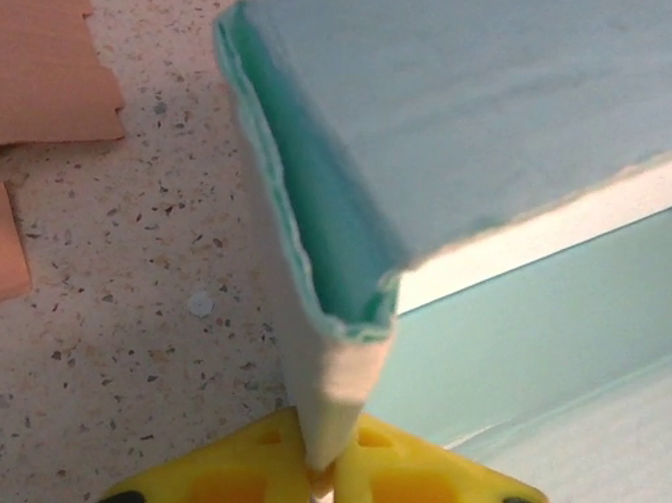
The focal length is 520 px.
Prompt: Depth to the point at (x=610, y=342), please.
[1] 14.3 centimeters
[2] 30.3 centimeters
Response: [1] 14.3 centimeters

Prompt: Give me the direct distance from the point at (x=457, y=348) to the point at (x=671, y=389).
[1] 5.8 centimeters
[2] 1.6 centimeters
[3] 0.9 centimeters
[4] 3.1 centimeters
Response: [1] 5.8 centimeters

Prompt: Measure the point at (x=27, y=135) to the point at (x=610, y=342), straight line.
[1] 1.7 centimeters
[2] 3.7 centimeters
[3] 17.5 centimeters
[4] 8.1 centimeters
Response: [3] 17.5 centimeters

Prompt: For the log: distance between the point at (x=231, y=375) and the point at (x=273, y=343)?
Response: 1.5 centimeters

